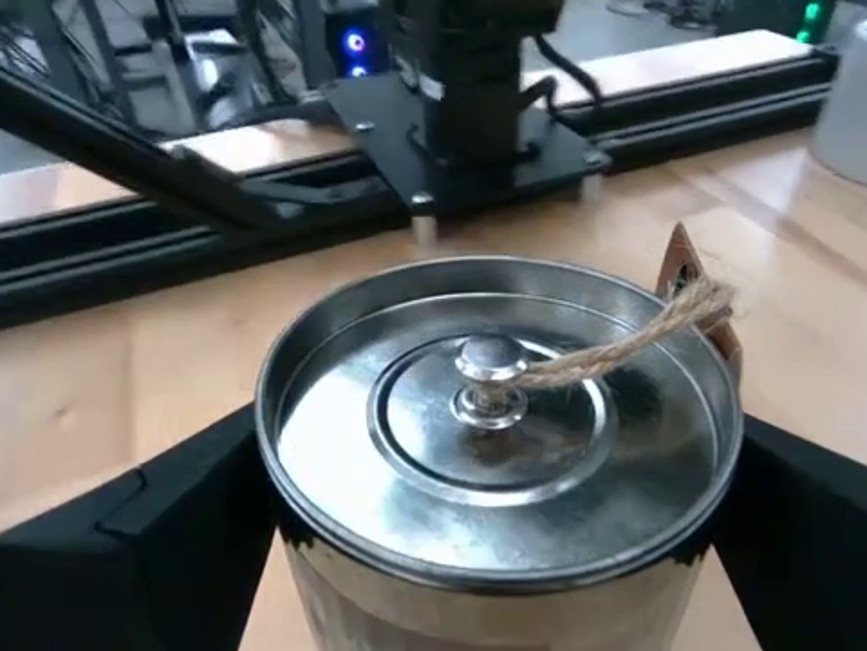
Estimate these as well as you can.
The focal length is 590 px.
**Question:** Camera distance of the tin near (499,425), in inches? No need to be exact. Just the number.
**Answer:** 4

